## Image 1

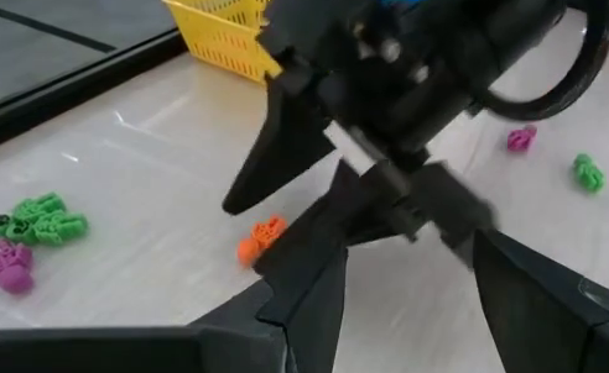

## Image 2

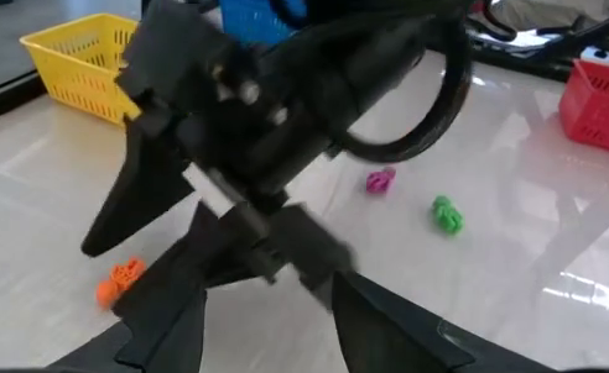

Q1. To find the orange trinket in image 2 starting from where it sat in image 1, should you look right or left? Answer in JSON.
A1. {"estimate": "left"}

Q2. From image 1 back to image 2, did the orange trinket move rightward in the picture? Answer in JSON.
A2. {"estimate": "no"}

